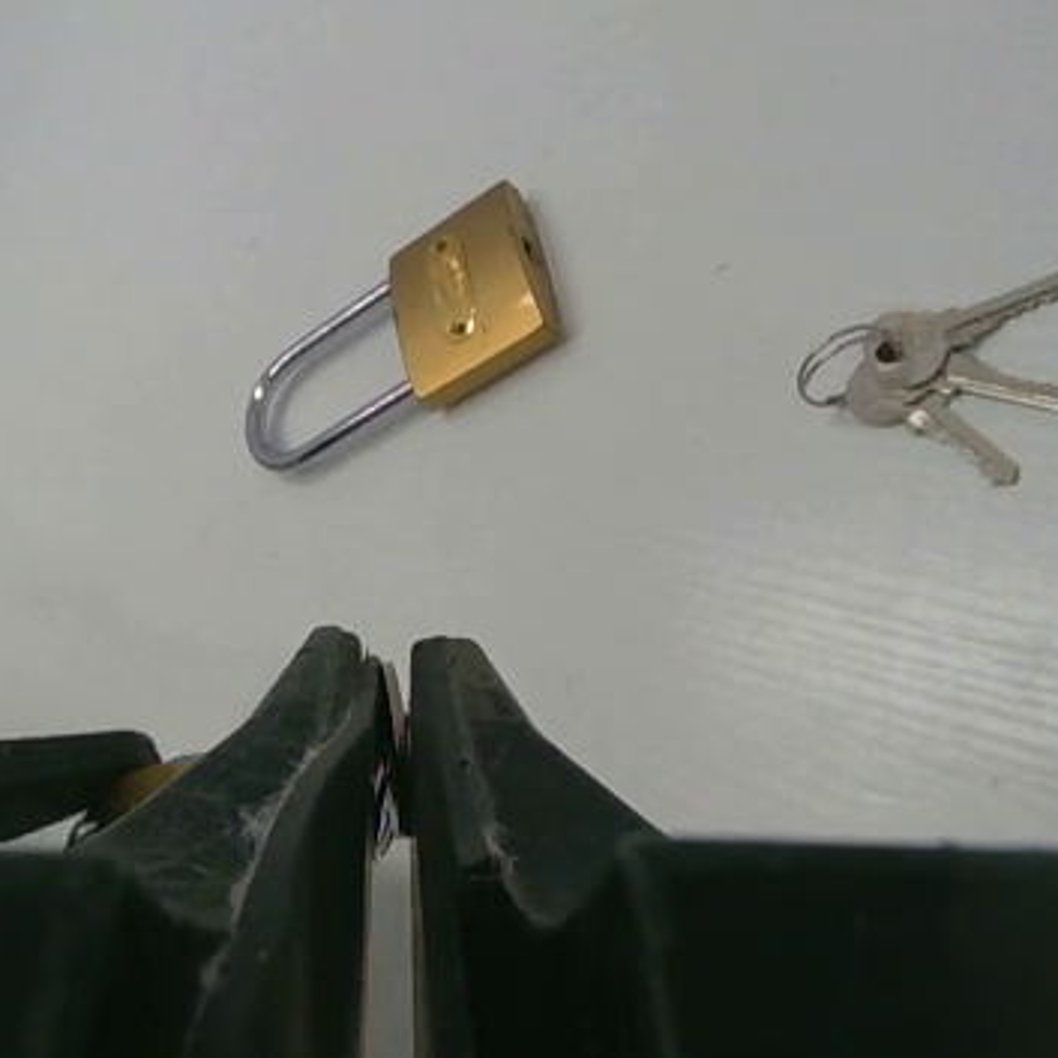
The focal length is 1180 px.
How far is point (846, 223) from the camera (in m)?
0.28
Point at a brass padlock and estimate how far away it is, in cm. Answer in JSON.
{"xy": [472, 292], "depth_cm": 33.4}
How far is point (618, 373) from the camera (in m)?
0.31
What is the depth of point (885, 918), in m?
0.03
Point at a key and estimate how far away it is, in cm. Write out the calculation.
Position in the image: (933, 418)
Endpoints: (917, 403), (1006, 483)
Size in pixels = √((1006 − 917)² + (483 − 403)²) = 120 px
True size ≈ 2.6 cm
Distance from the camera = focal length × true size ÷ size in pixels = 1180 × 2.6 ÷ 120 = 25.6 cm
